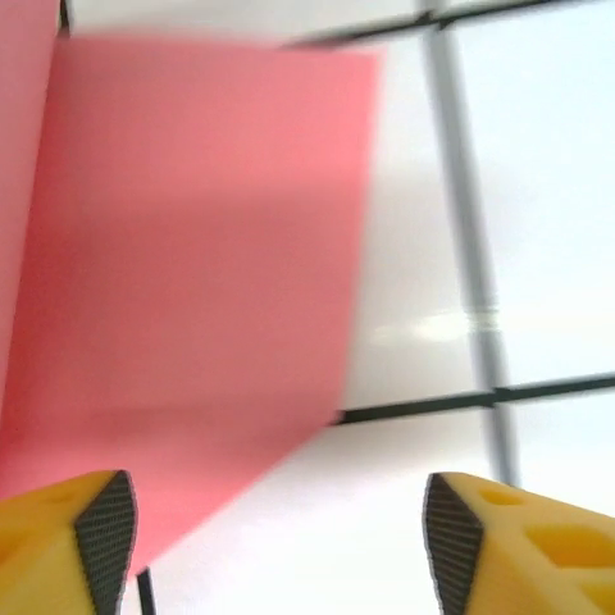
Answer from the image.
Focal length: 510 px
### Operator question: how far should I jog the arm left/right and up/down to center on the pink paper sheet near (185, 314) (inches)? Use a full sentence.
The sideways and vertical offset from the gripper's axis to the pink paper sheet near (185, 314) is 1.0 in left and 0.4 in up.

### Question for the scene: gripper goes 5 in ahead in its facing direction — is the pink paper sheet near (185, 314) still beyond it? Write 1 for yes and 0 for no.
0

